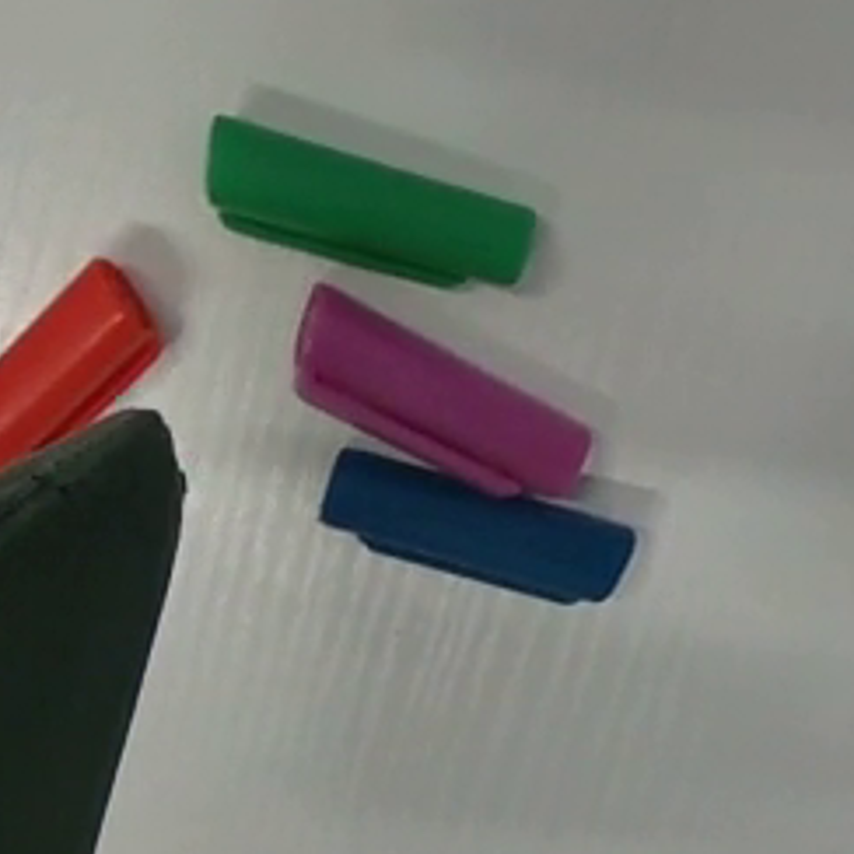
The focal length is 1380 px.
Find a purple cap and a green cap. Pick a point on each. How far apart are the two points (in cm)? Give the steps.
Purple cap: at (369, 372), depth ≈ 17.7 cm
Green cap: at (292, 194), depth ≈ 16.9 cm
Gap in the image plane ≈ 2.4 cm
Depth gap = 17.7 - 16.9 = 0.8 cm
Distance = √(gap in the image plane² + depth gap²) = √(2.4² + 0.8²) = 2.5 cm
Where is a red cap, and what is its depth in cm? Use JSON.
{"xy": [96, 337], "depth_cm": 17.1}
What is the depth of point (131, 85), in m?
0.171
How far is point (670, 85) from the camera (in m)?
0.181
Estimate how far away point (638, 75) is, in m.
0.180
